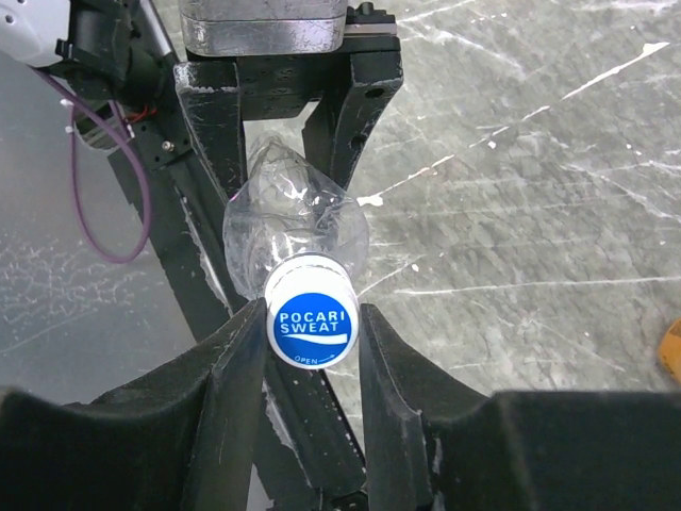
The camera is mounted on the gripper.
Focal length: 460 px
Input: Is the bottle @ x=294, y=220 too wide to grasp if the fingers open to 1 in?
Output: yes
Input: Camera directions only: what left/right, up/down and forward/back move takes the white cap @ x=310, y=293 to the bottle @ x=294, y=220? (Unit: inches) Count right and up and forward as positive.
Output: [-0.4, 1.0, 2.1]
